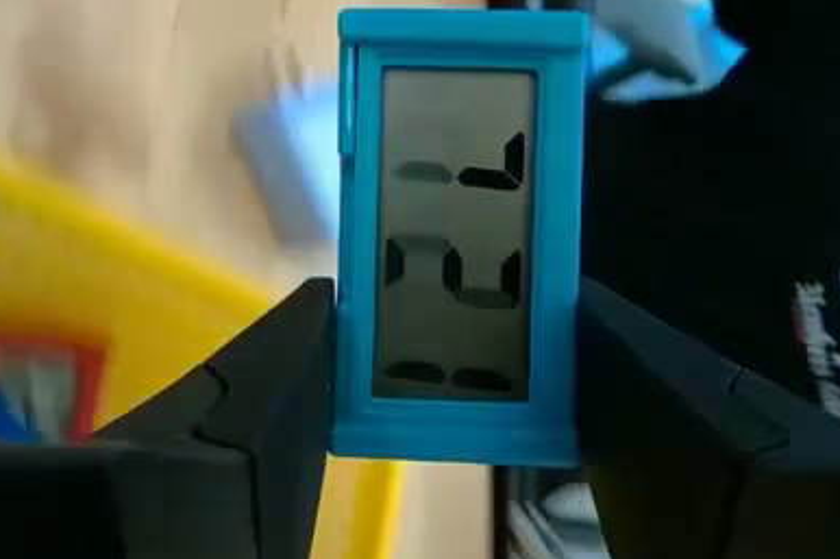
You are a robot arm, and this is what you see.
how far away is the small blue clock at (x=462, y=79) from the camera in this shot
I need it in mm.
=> Around 99 millimeters.
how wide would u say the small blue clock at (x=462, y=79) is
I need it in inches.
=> 1.3 inches or so.
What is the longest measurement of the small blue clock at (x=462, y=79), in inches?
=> It's about 2.4 inches long.
